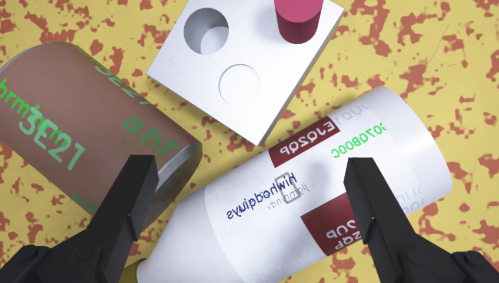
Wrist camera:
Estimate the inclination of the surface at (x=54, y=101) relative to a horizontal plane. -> approx. 23°
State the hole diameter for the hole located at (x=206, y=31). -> approx. 27 mm
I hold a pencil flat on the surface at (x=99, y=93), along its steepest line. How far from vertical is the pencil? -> approx. 37°
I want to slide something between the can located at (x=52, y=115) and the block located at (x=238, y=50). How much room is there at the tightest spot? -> approx. 13 mm
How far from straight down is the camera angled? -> approx. 8°
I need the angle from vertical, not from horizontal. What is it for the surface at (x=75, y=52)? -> approx. 15°
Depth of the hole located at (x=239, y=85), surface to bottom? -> approx. 4 mm
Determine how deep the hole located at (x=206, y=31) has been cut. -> approx. 36 mm
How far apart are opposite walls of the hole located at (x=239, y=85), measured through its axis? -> approx. 25 mm
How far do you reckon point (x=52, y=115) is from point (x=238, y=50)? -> approx. 106 mm
